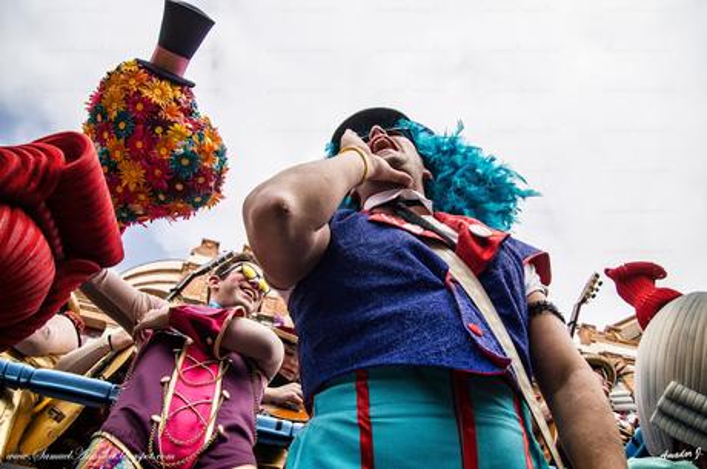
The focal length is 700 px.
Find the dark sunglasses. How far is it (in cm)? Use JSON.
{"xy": [392, 134], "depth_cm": 163.9}
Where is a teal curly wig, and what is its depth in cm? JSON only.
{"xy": [464, 179], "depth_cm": 178.3}
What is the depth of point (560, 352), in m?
1.273
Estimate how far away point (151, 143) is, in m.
1.940
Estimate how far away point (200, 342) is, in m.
1.743
